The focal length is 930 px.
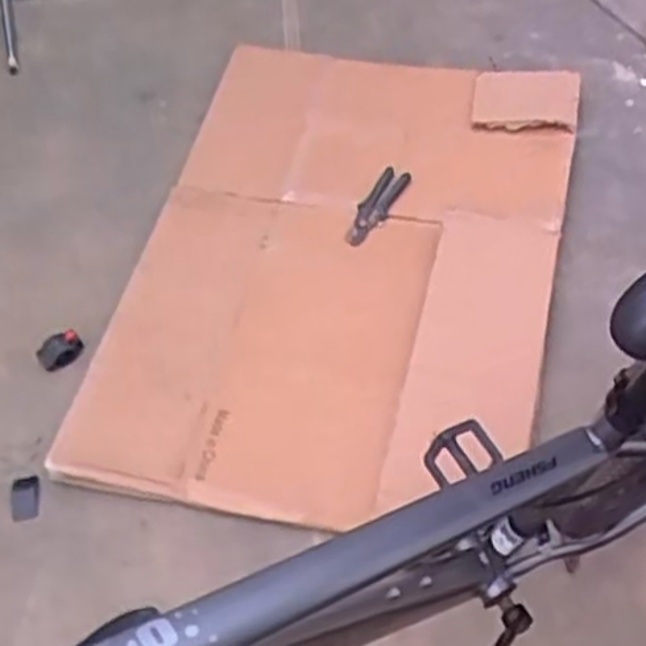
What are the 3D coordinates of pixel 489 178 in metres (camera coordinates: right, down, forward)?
(0.287, -0.248, 1.579)

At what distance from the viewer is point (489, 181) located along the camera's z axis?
1574 millimetres

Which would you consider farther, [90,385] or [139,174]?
[139,174]

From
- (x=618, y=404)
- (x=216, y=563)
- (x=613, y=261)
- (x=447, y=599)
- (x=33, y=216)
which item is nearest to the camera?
(x=618, y=404)

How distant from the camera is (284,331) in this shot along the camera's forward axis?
1491 millimetres

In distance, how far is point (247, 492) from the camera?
1.34 m

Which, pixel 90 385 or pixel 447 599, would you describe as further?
pixel 90 385

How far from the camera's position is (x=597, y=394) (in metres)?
1.37

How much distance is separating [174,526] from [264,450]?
0.541 feet

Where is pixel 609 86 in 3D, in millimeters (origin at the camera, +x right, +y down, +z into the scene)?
(531, -439, 1686)

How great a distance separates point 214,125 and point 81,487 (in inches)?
28.06

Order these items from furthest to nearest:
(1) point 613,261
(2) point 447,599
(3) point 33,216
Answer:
(3) point 33,216, (1) point 613,261, (2) point 447,599

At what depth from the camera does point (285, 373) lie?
144.7 centimetres

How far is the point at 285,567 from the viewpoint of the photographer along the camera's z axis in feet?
1.87

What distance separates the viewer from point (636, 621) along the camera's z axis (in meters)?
1.18

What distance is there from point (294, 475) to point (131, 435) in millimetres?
243

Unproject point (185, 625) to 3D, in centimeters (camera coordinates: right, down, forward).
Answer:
(-7.6, 16.7, 51.9)

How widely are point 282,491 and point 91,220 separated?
0.67m

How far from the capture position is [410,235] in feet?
5.07

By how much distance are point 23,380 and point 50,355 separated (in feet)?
0.24

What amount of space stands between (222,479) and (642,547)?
58.7cm

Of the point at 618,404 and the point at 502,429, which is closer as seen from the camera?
the point at 618,404

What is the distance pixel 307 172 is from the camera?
1.71 meters
